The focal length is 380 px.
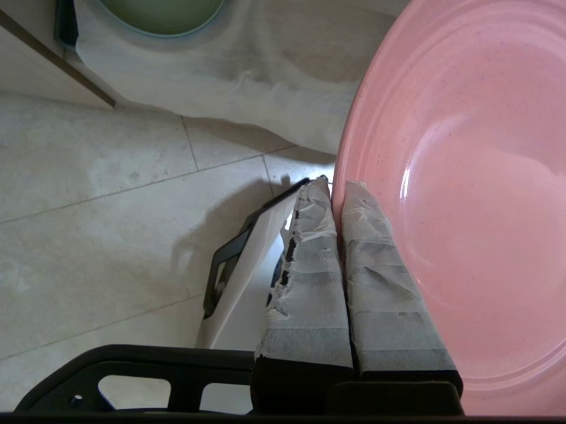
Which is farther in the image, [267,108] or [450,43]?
[267,108]

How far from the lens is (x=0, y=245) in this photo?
1.000 m

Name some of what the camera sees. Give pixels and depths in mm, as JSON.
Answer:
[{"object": "small round matte pink plate", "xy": [515, 195], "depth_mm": 167}, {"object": "pale tiled floor", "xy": [73, 206], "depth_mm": 1017}]

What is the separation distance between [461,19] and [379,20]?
541 mm

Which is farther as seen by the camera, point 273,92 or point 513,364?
point 273,92

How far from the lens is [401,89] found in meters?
0.140

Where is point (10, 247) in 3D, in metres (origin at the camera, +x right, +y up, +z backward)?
(-0.690, -0.091, -1.005)

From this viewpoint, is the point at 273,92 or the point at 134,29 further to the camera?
the point at 273,92

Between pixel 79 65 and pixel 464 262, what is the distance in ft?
2.106

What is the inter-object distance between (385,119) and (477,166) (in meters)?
0.053

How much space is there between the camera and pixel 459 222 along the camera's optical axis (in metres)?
0.163

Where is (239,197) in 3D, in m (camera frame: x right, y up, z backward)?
(-0.119, 0.040, -1.083)

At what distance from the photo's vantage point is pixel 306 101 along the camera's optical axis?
0.650m

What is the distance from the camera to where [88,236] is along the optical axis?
1032 mm

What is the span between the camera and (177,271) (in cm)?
108.1

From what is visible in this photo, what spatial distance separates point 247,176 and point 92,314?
1.845 feet

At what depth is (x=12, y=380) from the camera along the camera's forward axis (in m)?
1.053

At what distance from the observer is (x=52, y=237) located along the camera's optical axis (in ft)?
3.339
